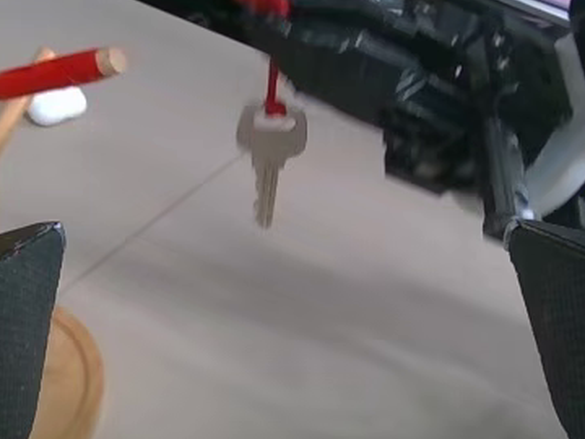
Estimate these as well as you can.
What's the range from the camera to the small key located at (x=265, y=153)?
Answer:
Roughly 26.4 cm.
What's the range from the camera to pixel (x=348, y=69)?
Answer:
Roughly 19.4 cm.
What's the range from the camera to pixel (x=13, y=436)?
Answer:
Roughly 7.6 cm.
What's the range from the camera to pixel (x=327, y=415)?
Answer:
Roughly 35.6 cm.
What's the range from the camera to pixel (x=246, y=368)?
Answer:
Roughly 37.1 cm.
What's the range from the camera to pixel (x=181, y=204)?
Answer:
Roughly 48.3 cm.
